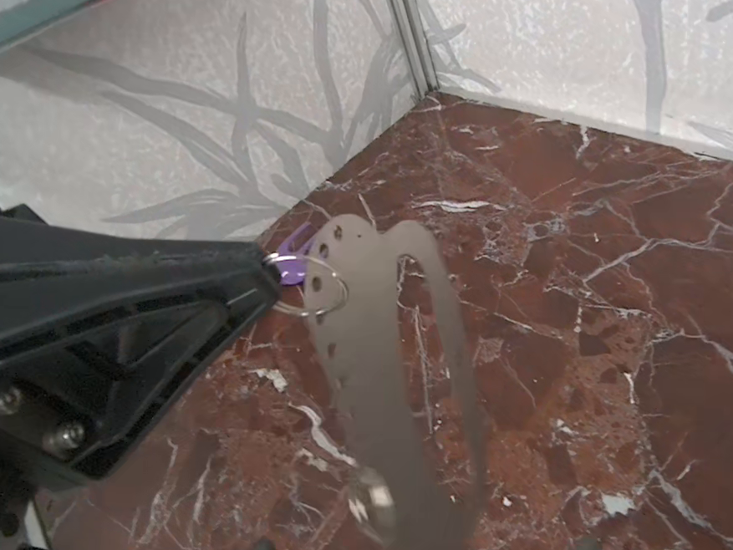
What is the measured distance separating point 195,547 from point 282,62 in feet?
1.866

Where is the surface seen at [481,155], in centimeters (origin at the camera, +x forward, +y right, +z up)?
(72.6, 15.3, 14.8)

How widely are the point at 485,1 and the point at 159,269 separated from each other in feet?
2.388

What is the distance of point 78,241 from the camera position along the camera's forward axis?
149 mm

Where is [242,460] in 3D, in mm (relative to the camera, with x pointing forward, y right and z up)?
(544, -111, -159)

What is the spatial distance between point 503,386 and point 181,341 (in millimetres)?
378

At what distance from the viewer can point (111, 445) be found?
0.544ft

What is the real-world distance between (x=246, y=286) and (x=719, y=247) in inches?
19.83

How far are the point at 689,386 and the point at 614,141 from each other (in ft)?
1.072

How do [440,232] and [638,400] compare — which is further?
[440,232]

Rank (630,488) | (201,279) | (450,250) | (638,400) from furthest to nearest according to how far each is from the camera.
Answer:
(450,250)
(638,400)
(630,488)
(201,279)

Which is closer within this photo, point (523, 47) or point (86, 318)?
point (86, 318)

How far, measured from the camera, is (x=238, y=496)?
20.47 inches

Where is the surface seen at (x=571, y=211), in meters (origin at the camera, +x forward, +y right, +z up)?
(0.599, 0.226, 0.066)

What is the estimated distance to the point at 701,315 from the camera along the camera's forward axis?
0.463 meters

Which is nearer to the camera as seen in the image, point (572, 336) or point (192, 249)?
point (192, 249)

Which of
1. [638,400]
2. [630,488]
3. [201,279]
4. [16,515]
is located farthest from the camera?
[638,400]

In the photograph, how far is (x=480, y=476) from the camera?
1.464ft

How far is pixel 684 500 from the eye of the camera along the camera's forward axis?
0.380 meters

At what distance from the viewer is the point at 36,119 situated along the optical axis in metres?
0.649

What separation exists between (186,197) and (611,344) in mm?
564

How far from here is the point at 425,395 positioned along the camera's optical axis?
0.515 m

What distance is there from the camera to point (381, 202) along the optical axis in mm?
736
